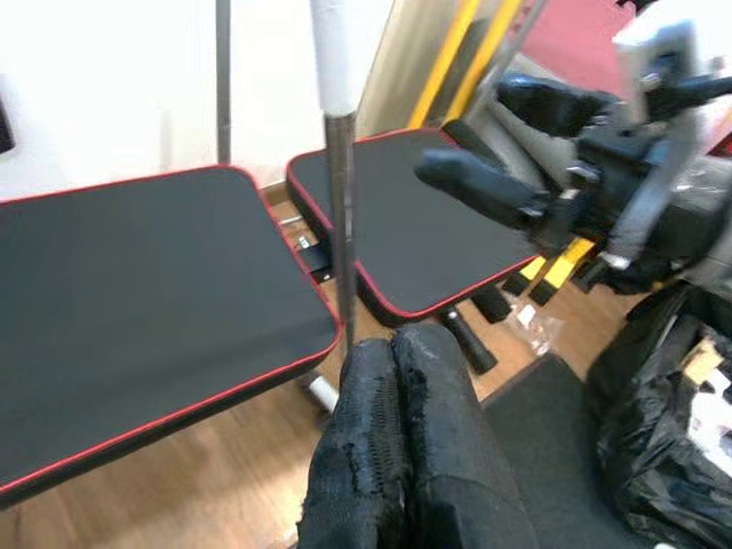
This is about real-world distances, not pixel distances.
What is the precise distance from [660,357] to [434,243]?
66.3 centimetres

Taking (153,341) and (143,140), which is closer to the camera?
(153,341)

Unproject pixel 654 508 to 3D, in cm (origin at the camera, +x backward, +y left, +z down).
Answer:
(-90.2, -54.2, 45.7)

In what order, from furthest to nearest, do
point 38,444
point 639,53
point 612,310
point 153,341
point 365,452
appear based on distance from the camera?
point 612,310
point 153,341
point 38,444
point 639,53
point 365,452

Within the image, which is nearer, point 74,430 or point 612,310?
point 74,430

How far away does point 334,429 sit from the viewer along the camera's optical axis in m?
0.075

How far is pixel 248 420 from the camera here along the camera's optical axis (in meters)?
0.849

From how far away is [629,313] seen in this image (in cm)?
126.9

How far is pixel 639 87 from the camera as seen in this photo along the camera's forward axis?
0.191 metres

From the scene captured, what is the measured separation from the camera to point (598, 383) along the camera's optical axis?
106.9 centimetres

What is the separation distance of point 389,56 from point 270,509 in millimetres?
1075

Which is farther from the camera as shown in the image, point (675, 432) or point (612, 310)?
point (612, 310)

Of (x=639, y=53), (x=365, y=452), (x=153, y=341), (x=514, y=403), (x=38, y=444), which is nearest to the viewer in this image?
(x=365, y=452)

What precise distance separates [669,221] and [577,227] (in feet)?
0.135

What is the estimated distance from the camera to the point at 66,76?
0.652m

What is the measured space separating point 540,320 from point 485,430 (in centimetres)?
120.9

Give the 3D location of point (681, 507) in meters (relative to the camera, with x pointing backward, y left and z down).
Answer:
(-0.899, -0.590, 0.453)

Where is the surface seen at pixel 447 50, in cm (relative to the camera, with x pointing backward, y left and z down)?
(-115.9, -18.1, -55.8)

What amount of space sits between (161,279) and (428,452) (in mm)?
473

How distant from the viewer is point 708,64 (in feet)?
0.571

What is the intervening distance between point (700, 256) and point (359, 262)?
0.372 m

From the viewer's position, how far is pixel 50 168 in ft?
2.409

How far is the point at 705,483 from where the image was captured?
0.891 m
